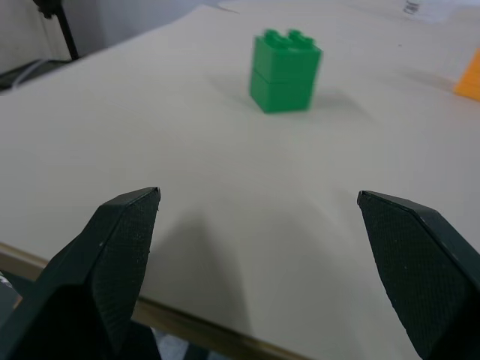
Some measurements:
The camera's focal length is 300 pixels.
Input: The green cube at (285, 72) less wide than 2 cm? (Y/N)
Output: N
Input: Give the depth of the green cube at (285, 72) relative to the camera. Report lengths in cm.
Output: From the lens, the green cube at (285, 72) is about 18.2 cm away.
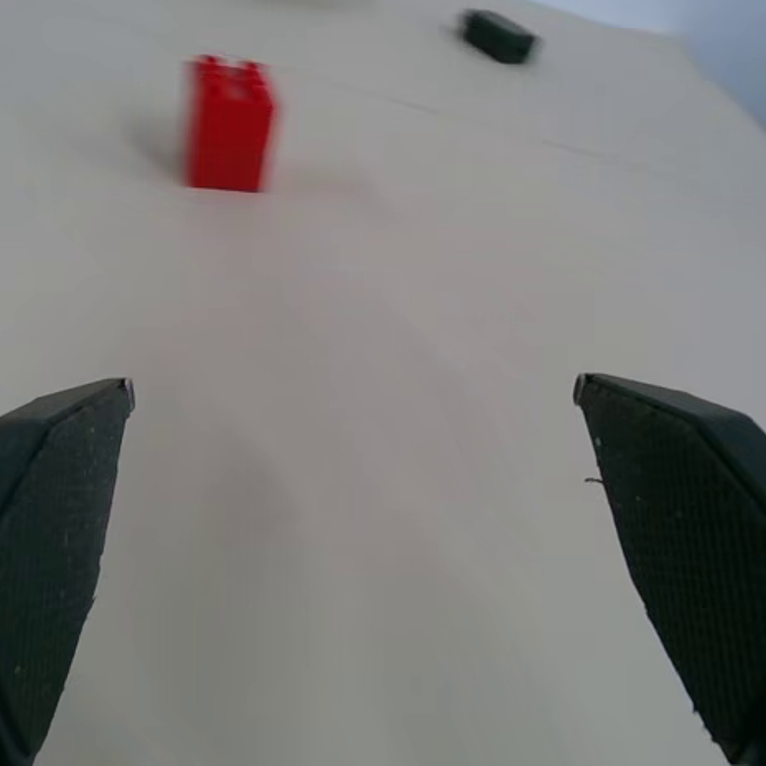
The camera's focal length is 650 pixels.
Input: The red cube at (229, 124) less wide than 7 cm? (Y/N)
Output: Y
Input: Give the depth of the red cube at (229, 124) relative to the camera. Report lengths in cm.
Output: From the lens, the red cube at (229, 124) is about 23.5 cm away.
